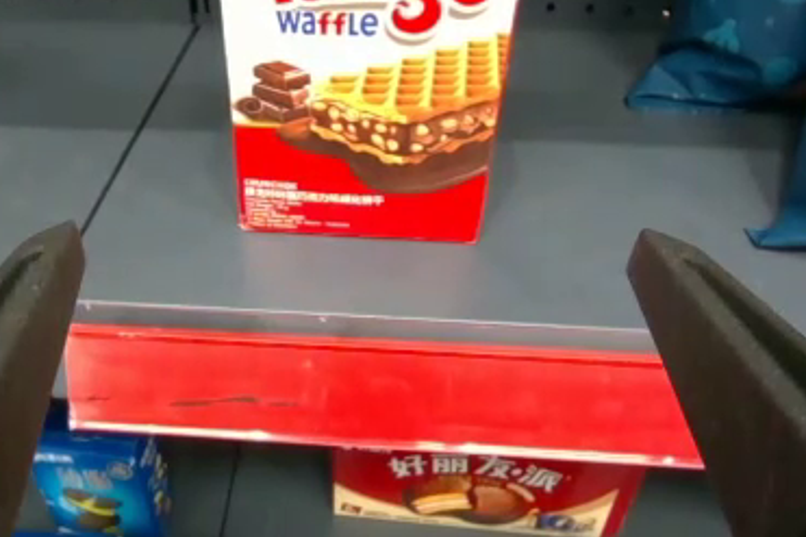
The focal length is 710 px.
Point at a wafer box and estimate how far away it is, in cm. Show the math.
Pixel: (368, 57)
Opposite edges: (227, 61), (507, 61)
Size in pixels = 507 - 227 = 280 px
Physical size ≈ 10.8 cm
Distance = focal length * physical size / size in pixels = 710 * 10.8 / 280 = 27.4 cm
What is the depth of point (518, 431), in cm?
26.5
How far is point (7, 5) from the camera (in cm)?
50.7
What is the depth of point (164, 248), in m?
0.301
